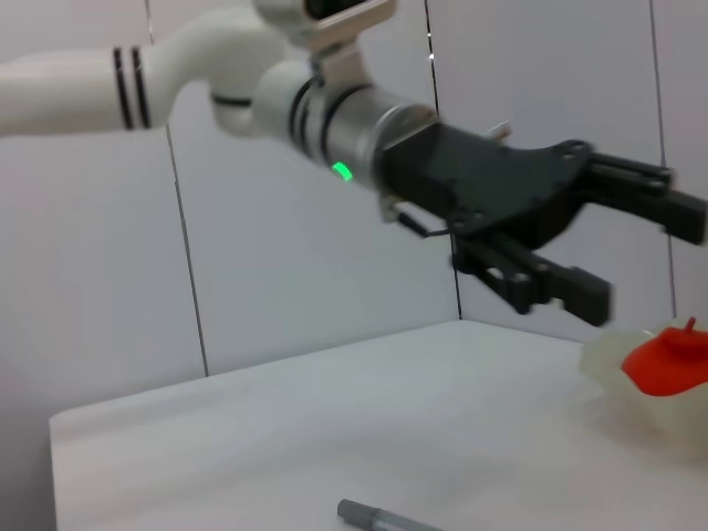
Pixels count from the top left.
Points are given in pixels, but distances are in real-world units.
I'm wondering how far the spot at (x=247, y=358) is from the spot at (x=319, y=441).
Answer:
around 34.9 cm
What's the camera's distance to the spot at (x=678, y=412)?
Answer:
around 46.9 cm
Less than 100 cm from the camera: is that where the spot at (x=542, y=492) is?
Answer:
yes
